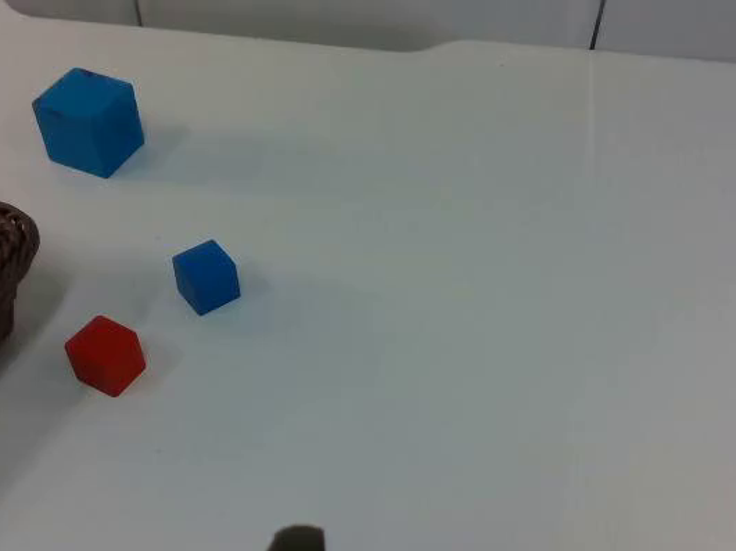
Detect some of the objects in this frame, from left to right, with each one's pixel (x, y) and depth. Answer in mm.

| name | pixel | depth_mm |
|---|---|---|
| blue cube | [89, 122] | 566 |
| red cube | [107, 356] | 463 |
| blue cube | [205, 276] | 504 |

